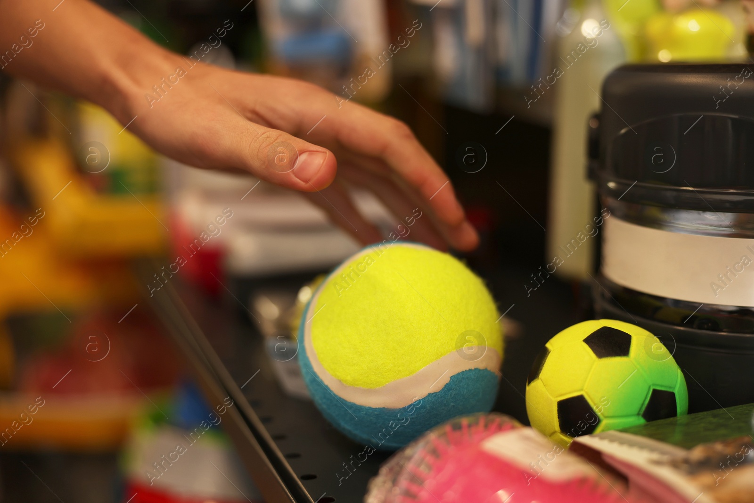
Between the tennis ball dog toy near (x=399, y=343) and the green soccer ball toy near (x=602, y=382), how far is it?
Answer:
86 millimeters.
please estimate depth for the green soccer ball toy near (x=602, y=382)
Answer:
418 millimeters.
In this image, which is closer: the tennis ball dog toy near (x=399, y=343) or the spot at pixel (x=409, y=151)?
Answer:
The tennis ball dog toy near (x=399, y=343).
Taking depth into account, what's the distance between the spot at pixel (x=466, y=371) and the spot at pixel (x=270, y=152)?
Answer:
131 millimeters.
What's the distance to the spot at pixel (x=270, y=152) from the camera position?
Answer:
452 millimeters.
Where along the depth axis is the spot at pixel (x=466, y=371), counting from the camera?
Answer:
439 millimeters.
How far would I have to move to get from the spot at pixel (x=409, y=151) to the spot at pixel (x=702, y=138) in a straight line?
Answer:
159 millimeters.
